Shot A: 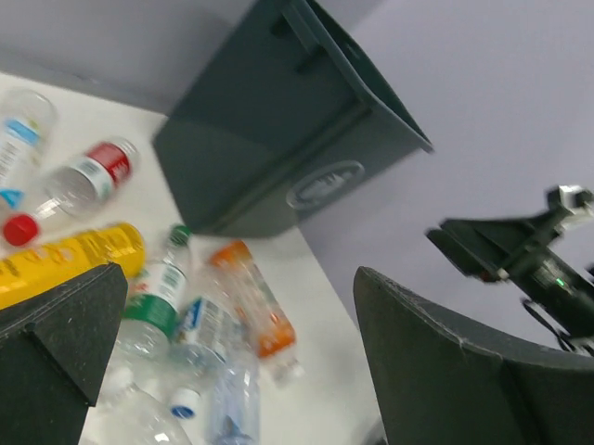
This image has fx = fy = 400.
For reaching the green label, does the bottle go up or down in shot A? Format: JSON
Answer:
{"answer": "down"}
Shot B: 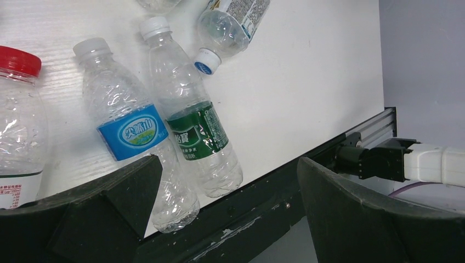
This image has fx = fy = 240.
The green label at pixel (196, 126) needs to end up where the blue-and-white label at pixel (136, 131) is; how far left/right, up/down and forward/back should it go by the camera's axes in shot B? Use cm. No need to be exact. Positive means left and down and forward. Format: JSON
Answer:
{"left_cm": 5, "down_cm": 1, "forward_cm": -4}
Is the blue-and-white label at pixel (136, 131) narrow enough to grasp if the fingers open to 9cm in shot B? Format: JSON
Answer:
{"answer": true}
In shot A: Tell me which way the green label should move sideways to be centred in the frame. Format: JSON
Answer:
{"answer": "right"}
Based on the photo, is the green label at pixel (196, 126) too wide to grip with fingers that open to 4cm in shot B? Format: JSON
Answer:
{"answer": true}
